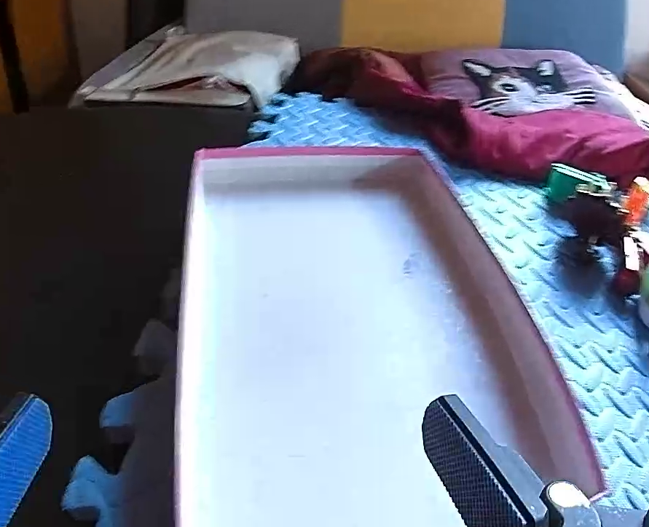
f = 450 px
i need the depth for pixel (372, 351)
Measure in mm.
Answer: Close to 239 mm.
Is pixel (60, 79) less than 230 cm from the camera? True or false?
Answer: True.
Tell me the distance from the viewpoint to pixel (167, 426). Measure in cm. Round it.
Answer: The depth is 19 cm.
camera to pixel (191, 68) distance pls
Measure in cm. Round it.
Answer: About 63 cm.
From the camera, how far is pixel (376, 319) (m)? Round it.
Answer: Looks like 0.26 m.
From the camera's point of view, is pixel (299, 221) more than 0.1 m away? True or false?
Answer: True.
